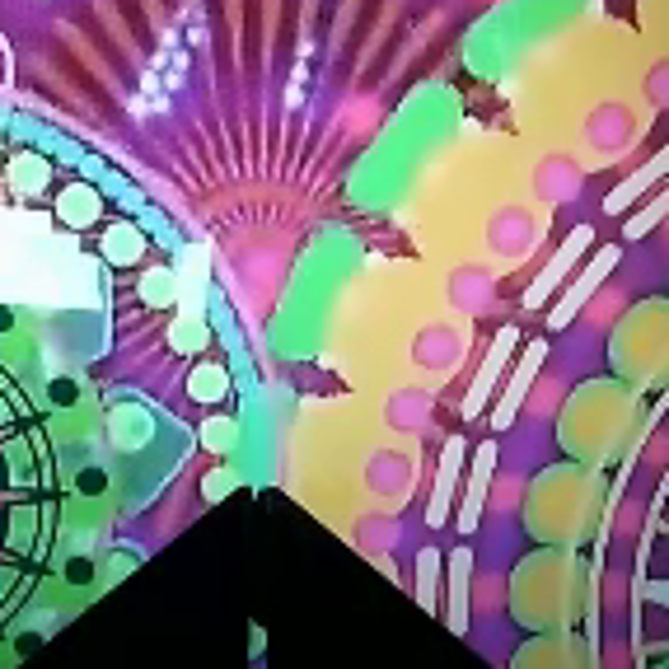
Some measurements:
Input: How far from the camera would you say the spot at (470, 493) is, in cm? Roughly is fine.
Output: 45 centimetres
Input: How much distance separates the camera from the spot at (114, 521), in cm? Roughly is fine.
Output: 43 centimetres
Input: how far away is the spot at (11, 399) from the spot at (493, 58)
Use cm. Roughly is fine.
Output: 22 centimetres
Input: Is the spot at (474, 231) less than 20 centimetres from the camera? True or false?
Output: false
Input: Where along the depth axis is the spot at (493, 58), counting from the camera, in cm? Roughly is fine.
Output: 41 centimetres
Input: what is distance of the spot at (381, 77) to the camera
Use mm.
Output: 404 millimetres
